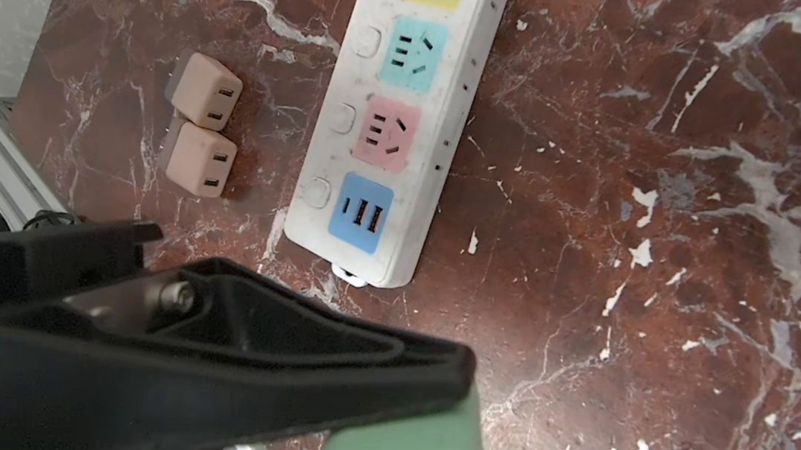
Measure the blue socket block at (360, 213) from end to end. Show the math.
Physical span ≈ 3.4 cm
Edges: (348, 243), (373, 182)
Apparent span = √((373 − 348)² + (243 − 182)²) = 66 px
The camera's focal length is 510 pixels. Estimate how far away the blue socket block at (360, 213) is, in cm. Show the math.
Distance from the camera = focal length × physical span / apparent span = 510 × 3.4 / 66 = 26.3 cm
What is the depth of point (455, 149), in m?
0.28
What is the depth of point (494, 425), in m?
0.26
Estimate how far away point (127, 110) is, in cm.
43.8
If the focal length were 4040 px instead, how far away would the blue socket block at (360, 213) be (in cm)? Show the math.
Distance from the camera = focal length × physical span / apparent span = 4040 × 3.4 / 66 = 208.1 cm
